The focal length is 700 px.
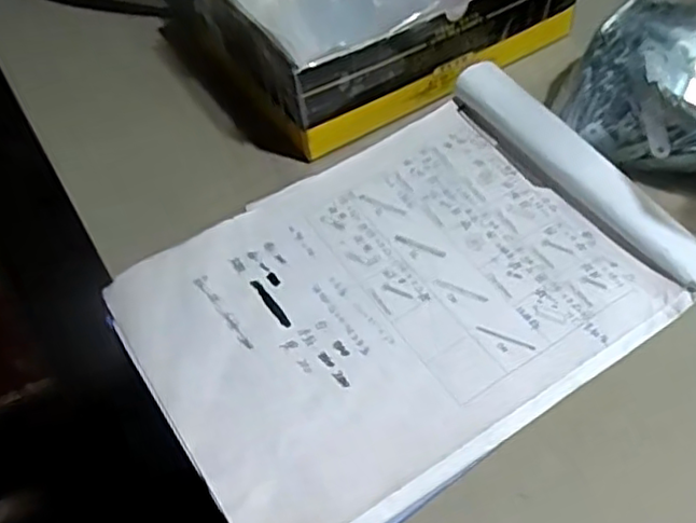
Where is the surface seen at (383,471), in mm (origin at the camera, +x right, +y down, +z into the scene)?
(18, 109, 351)

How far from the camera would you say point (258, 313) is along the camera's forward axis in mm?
418

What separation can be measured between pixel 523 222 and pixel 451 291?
6.6cm

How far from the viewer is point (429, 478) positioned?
0.347m

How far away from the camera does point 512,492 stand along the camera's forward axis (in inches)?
13.56

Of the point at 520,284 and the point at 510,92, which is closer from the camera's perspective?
the point at 520,284

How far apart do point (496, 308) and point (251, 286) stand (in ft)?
0.486

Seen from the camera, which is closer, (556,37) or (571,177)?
(571,177)

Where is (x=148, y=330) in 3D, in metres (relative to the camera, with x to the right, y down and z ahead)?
(-0.116, 0.041, 0.416)

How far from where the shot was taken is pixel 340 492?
34.5 centimetres

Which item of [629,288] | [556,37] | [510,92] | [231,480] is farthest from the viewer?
[556,37]

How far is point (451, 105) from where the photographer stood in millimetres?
492

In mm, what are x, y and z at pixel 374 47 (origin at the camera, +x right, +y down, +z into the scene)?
(18, -135, 459)

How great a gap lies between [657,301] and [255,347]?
0.771 feet

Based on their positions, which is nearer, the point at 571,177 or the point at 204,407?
the point at 204,407

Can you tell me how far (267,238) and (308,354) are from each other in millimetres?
88

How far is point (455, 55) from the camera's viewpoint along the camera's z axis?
0.505m

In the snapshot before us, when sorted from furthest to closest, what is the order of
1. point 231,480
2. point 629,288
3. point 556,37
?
point 556,37, point 629,288, point 231,480

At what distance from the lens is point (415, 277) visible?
425 mm

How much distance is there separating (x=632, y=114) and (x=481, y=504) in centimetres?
26.7

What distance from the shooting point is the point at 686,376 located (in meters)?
0.372

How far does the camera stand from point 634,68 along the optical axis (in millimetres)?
455

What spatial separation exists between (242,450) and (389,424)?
0.078 meters
